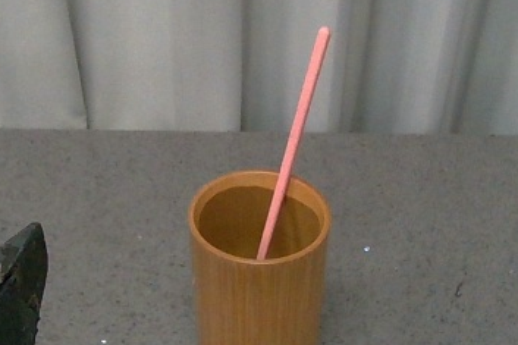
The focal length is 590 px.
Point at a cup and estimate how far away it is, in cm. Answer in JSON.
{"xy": [259, 307], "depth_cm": 32.4}
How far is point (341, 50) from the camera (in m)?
0.615
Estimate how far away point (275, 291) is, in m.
0.319
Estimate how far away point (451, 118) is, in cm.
69.0
